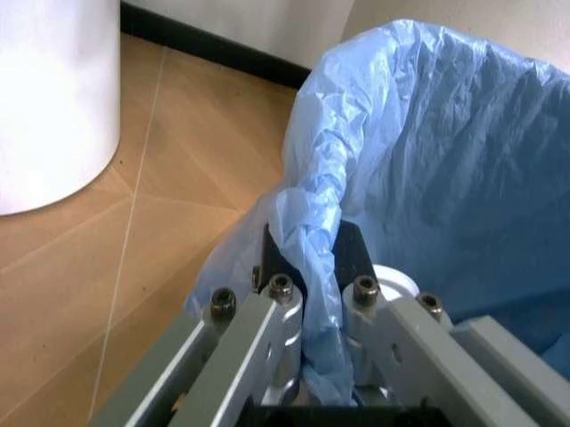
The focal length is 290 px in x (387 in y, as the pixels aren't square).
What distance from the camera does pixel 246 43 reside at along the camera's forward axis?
0.844 metres

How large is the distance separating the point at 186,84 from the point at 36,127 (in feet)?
1.353

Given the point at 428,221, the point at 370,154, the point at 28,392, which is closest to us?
the point at 370,154

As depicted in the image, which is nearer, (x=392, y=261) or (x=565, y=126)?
(x=565, y=126)

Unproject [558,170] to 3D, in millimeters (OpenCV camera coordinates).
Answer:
(160, -19, 165)

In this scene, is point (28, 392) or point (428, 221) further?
point (28, 392)

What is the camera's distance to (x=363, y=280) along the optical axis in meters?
0.089

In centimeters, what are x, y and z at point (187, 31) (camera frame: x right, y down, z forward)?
(-26.5, -38.0, 79.7)

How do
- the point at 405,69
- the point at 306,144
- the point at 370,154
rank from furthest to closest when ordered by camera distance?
1. the point at 370,154
2. the point at 405,69
3. the point at 306,144

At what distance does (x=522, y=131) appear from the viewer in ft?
0.536

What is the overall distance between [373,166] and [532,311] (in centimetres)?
13.3

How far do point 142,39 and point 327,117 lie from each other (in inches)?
33.74

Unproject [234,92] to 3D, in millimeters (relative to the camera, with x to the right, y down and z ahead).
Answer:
(-135, -256, 806)

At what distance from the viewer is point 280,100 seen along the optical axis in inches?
34.19

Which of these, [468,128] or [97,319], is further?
[97,319]

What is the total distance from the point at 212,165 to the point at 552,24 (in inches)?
22.18

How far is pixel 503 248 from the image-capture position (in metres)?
0.195

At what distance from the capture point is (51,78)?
0.360 meters

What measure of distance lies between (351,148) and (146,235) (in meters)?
0.468

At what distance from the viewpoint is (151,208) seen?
520 mm

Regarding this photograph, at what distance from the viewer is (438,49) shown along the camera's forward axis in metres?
0.142

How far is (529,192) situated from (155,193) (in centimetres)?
53.4

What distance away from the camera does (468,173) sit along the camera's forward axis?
0.182 meters
